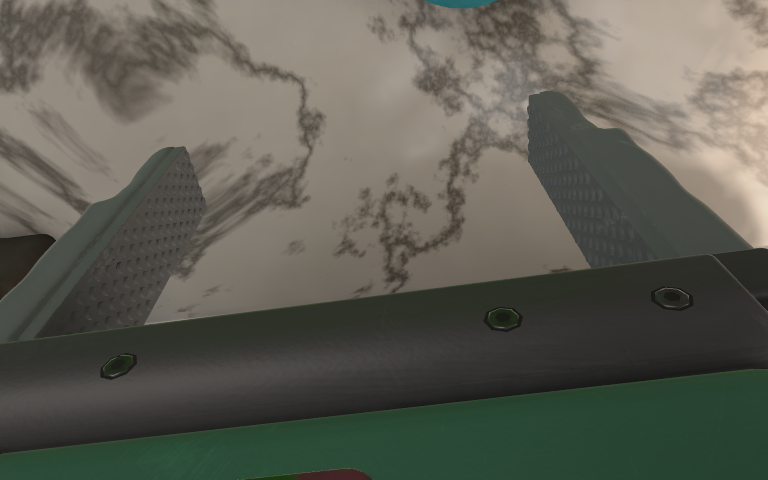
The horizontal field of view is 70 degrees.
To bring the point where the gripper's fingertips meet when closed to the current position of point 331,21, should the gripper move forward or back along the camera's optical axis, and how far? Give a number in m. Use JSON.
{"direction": "forward", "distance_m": 0.155}

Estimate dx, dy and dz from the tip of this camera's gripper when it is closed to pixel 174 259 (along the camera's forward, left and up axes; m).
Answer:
(-0.022, 0.053, -0.034)

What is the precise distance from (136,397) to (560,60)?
13.63 inches

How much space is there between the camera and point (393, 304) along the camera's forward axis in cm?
7.5

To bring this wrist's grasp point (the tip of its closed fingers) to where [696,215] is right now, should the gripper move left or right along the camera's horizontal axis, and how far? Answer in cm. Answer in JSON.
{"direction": "right", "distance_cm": 6.5}

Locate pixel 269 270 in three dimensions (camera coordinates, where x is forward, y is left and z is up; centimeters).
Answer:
(43.3, 9.0, -2.4)

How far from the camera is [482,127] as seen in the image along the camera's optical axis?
37.5 centimetres

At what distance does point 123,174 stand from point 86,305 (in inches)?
11.94

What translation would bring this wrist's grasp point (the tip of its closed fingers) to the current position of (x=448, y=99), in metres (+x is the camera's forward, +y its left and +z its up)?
(0.181, -0.051, 0.064)

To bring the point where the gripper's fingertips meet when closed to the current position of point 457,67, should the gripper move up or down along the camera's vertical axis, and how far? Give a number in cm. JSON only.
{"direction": "up", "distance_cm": 8.2}

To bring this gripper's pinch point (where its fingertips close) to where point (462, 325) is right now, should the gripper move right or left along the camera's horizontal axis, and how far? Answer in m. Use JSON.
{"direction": "right", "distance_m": 0.018}

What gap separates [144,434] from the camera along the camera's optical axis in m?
0.06

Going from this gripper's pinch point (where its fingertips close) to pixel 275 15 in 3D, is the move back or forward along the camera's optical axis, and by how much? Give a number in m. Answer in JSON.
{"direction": "forward", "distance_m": 0.153}

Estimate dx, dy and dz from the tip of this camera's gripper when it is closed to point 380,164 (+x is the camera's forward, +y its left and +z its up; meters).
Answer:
(0.205, -0.006, 0.025)

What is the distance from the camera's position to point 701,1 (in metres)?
0.34

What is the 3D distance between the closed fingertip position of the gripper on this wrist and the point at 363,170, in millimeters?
208

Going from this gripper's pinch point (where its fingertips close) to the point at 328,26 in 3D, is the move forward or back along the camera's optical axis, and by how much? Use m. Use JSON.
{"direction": "forward", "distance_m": 0.157}

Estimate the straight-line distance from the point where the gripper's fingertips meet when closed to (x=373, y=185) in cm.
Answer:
21.3

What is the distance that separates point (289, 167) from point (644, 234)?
314 millimetres

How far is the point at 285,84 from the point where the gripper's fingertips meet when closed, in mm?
197
